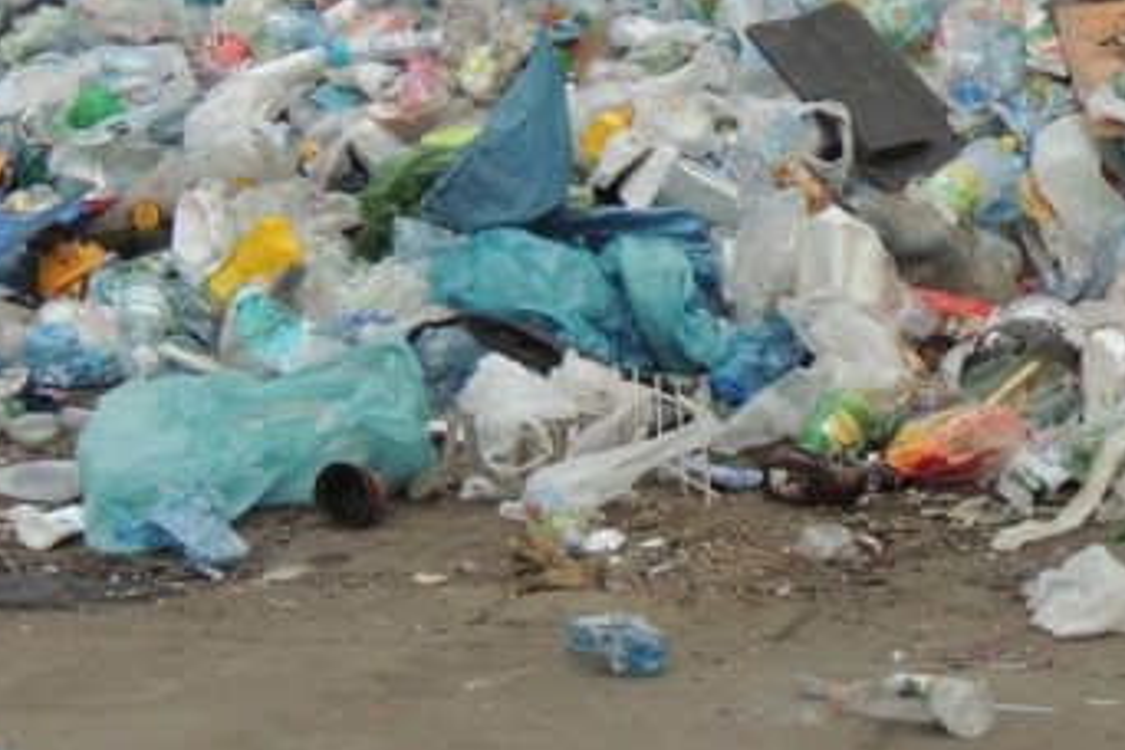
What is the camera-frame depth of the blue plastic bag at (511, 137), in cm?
587.1
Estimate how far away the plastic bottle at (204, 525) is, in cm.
468.8
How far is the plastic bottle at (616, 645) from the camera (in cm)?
397.9
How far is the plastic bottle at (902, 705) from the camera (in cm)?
373.6
